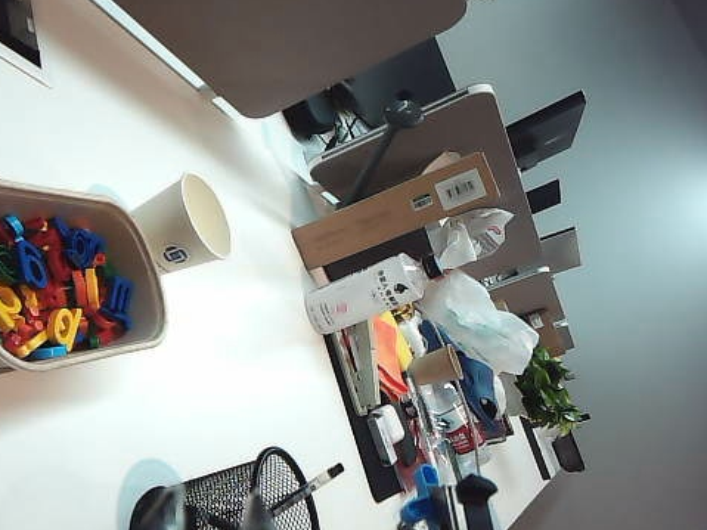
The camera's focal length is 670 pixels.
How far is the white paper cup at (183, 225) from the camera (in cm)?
52.3
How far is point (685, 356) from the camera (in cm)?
381.5
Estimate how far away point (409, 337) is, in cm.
142.5
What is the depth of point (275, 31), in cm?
77.5
